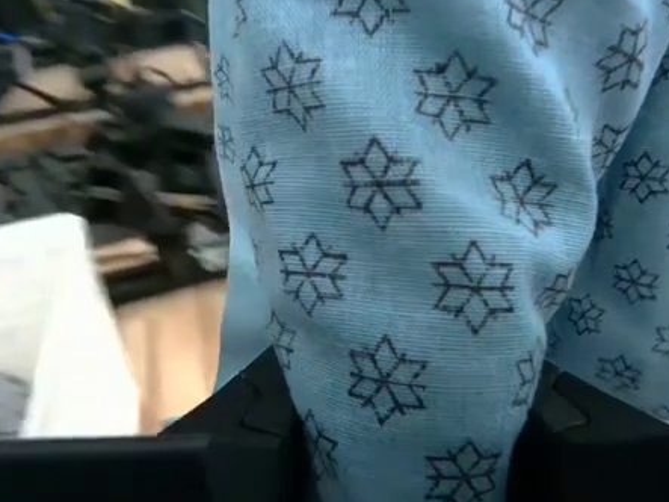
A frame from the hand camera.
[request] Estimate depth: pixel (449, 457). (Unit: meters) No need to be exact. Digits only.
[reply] 0.06
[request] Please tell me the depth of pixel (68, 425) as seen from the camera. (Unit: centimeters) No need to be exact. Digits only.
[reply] 38
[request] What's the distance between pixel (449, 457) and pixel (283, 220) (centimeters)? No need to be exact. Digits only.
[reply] 4
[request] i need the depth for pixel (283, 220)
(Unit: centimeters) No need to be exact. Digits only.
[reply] 7
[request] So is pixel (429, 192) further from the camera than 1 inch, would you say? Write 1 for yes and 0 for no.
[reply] 1
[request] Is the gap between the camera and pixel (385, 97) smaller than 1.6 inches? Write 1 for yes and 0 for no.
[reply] 0
